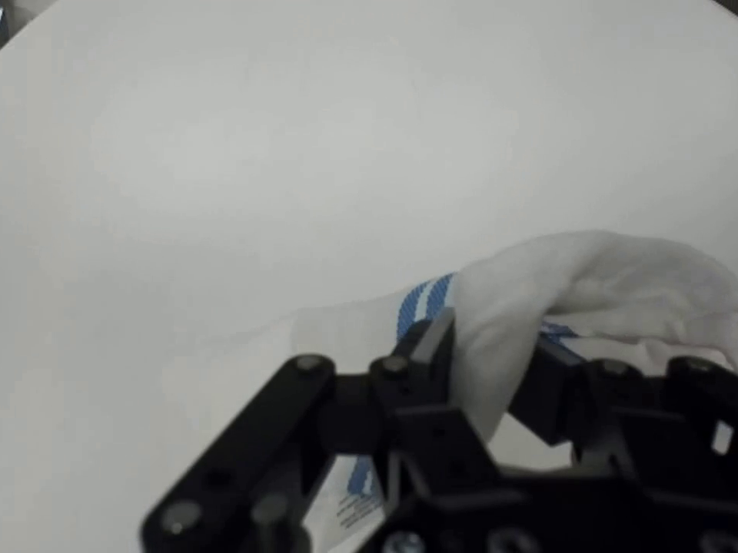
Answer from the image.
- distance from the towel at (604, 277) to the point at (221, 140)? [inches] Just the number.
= 12.8
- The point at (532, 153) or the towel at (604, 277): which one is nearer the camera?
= towel at (604, 277)
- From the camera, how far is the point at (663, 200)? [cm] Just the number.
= 29.9
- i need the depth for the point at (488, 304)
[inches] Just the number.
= 6.6
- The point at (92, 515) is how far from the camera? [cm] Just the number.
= 40.8
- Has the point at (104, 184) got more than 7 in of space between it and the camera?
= yes
